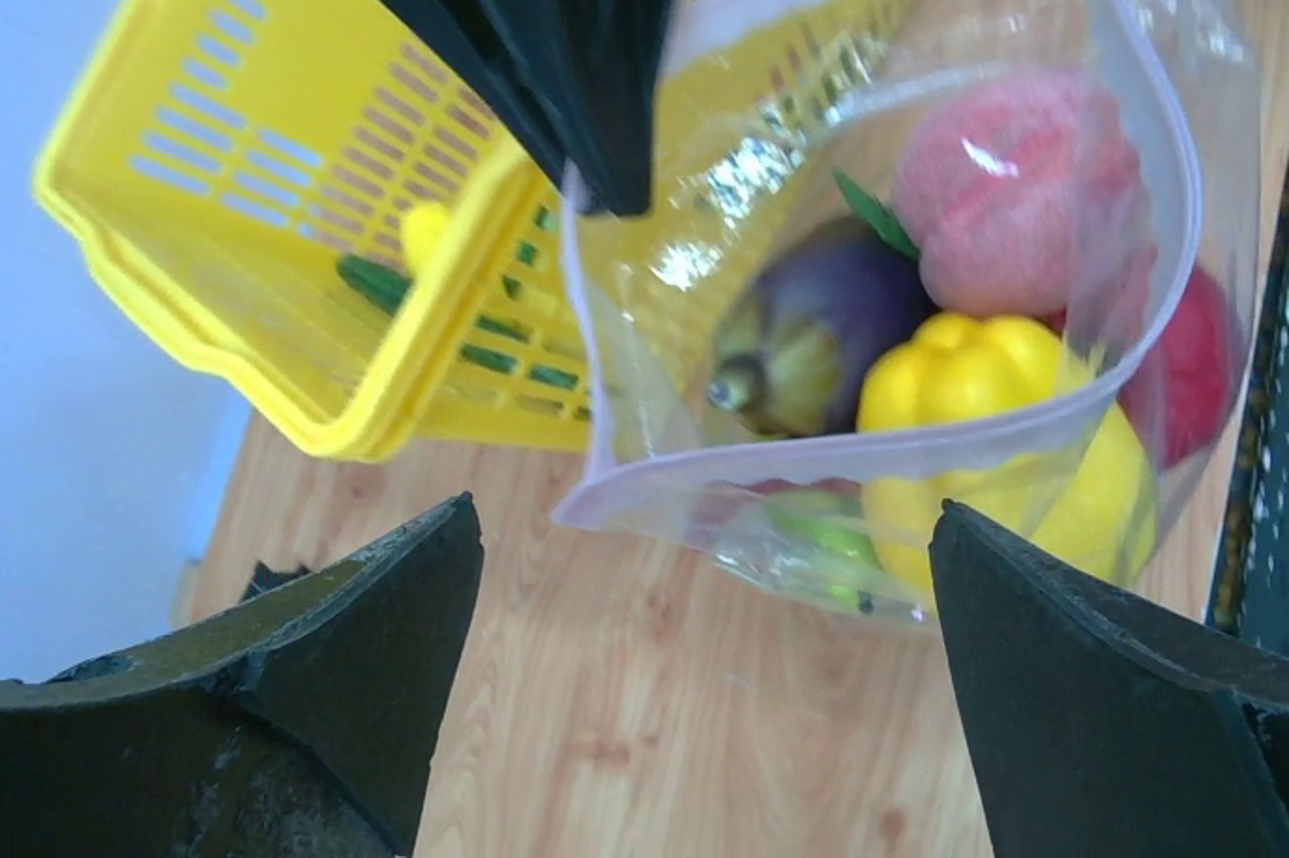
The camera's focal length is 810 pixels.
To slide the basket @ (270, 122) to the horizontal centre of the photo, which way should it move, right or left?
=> right
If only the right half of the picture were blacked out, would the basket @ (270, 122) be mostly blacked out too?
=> no
